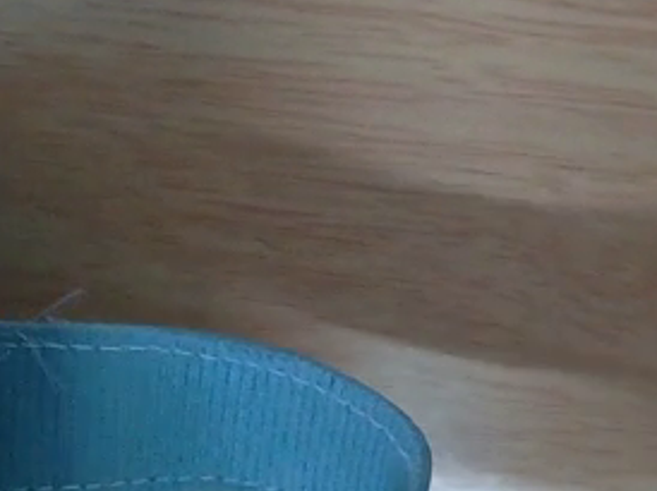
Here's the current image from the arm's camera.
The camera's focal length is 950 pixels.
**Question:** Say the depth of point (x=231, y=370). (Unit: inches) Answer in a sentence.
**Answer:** I'd estimate 5 in.

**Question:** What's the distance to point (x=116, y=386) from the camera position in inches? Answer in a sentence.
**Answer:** I'd say 5 in.

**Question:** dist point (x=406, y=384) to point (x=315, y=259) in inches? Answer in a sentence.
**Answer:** My estimate is 1 in.

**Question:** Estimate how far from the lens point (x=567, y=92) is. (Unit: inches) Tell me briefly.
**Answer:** Roughly 5 in from the viewpoint.

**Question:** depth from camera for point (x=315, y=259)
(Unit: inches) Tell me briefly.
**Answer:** 6 in.

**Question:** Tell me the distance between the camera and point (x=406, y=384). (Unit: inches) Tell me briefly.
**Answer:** 5 in, roughly.

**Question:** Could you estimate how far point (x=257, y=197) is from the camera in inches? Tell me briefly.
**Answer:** Roughly 6 in from the viewpoint.

